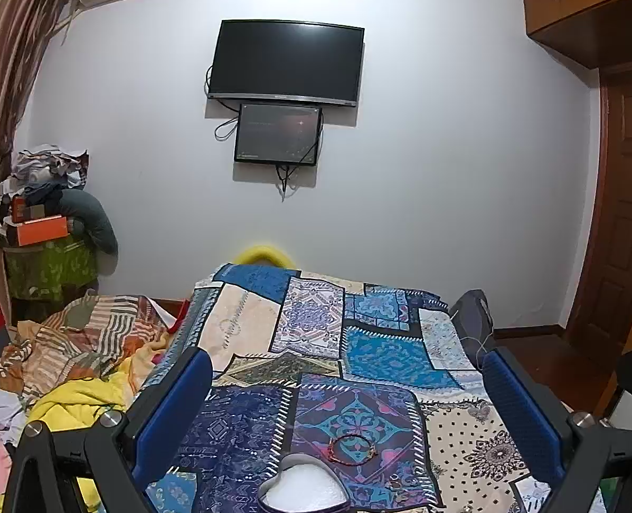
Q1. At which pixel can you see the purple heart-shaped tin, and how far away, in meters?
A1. (x=303, y=491), 0.29 meters

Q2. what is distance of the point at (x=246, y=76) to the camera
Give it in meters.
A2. 1.36 meters

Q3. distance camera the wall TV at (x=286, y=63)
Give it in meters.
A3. 1.36 meters

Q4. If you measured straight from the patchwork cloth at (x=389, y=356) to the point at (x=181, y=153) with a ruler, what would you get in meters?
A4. 1.39 meters

